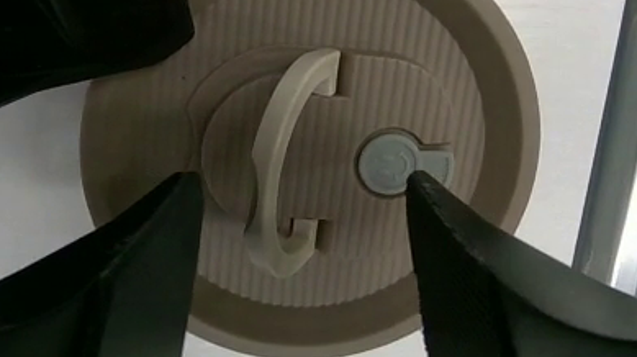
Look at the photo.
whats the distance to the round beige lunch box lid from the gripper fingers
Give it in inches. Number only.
1.7
